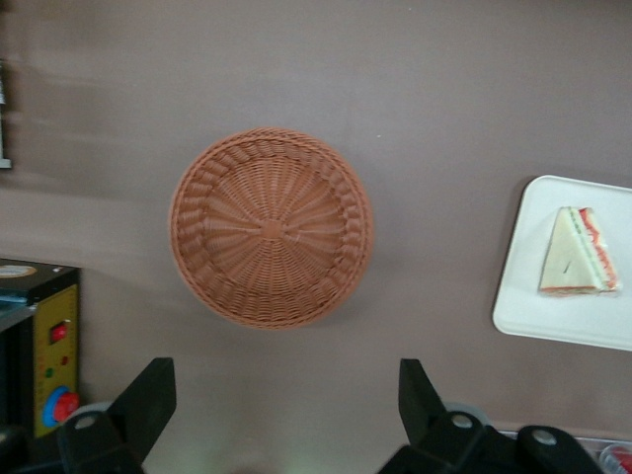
<question>what depth is the spot at (298, 164) at
No need to be exact.</question>
<answer>57 cm.</answer>
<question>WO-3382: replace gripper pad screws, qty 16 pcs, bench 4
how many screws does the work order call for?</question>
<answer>The work order calls for 16 screws.</answer>
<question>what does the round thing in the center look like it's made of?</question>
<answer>Woven wicker or rattan</answer>
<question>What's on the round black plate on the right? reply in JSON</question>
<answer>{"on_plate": "sandwich wedge", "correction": "the plate is white and rectangular, not round and black"}</answer>
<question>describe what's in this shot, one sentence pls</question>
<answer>A gripper camera looks down on a grey surface with a round woven basket in the middle, a sandwich wedge on a white plate at right, and part of a black and yellow machine at lower left.</answer>
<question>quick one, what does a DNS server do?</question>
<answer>It translates domain names into IP addresses.</answer>
